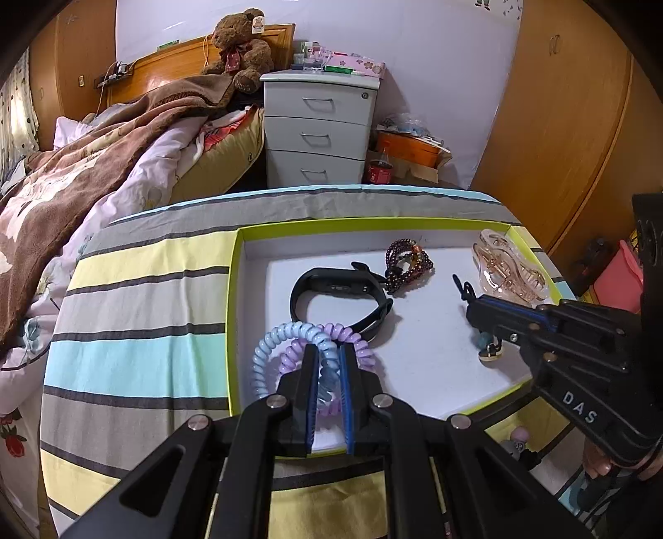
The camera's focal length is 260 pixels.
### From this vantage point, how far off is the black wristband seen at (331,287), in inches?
6.9 in

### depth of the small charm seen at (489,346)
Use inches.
5.9 in

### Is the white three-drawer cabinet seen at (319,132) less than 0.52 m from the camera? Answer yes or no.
No

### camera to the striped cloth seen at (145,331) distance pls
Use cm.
14.8 cm

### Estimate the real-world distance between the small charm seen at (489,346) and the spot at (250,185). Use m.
1.051 m

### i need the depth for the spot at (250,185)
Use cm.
98.4 cm

